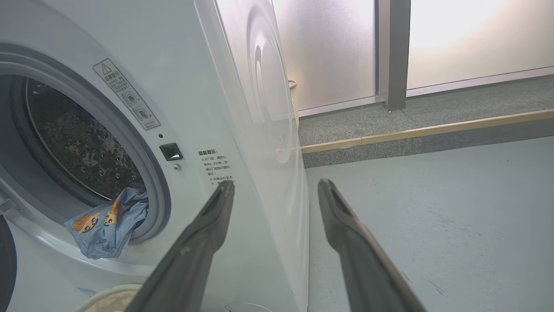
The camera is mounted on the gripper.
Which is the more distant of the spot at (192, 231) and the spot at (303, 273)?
Of the spot at (192, 231) and the spot at (303, 273), the one farther from the camera is the spot at (303, 273).

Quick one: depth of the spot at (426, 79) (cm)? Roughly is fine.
In camera coordinates, the spot at (426, 79) has a depth of 111 centimeters.

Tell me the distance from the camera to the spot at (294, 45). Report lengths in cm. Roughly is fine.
From the viewpoint of this photo, the spot at (294, 45) is 111 centimeters away.

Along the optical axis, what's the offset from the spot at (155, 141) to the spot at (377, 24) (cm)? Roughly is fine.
The depth of the spot at (377, 24) exceeds that of the spot at (155, 141) by 76 centimeters.

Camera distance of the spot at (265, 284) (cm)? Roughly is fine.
Seen from the camera, the spot at (265, 284) lies at a depth of 37 centimeters.

